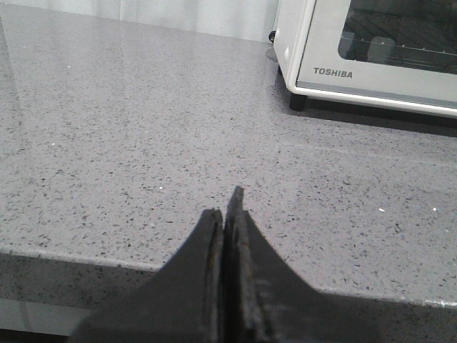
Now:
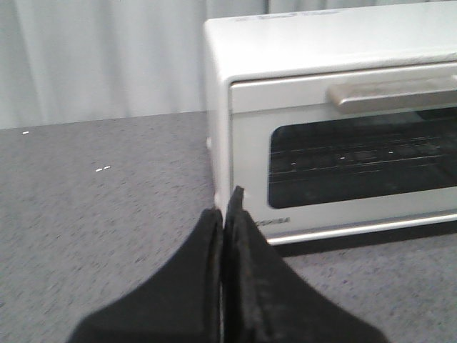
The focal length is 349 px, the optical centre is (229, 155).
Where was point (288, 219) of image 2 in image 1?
[351, 75]
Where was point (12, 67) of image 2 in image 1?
out of view
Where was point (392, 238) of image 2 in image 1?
[440, 129]
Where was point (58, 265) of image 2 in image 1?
[131, 84]
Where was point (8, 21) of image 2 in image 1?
out of view
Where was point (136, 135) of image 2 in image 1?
[201, 41]
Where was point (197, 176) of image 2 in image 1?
[256, 70]
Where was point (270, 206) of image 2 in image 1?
[338, 54]
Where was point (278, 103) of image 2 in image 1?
out of view
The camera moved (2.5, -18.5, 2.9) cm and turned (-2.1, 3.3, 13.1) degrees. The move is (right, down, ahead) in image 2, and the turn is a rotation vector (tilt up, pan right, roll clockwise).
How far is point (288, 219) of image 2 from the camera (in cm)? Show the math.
In image 1: (351, 75)
Lens distortion: small
With the camera's turn undone = (351, 75) rotated by (2.1, -3.3, -13.1) degrees = (308, 40)
Parallax in y = 40 - 219 = -179 px
Pixels from centre = 40 - 155 = -115 px
Depth = (focal length * move down - pixels from centre * move ahead) / parallax = (349 * (-18.5) - (-115) * 2.9) / (-179) = (-6456.5 - (-333.5)) / (-179) = -6123 / (-179) = 34.2 cm
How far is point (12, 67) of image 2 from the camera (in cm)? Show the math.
In image 1: out of view, so can't triangulate
Depth: about 61.6 cm
